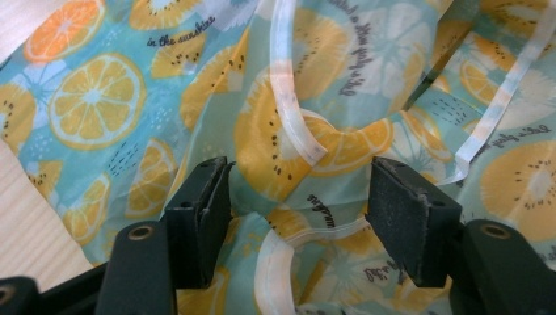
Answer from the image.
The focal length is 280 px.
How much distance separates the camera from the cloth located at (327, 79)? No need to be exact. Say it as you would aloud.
five inches

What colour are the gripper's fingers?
Black

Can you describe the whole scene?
A crumpled piece of thin, blue-green material printed with yellow and orange fruit slices and dark lettering is spread over a pale wood-like surface. It has white strips of edging running along parts of it. Two dark gripper jaws reach in from the bottom of the view, one on each side of a bunched-up part of the material.

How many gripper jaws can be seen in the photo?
Two

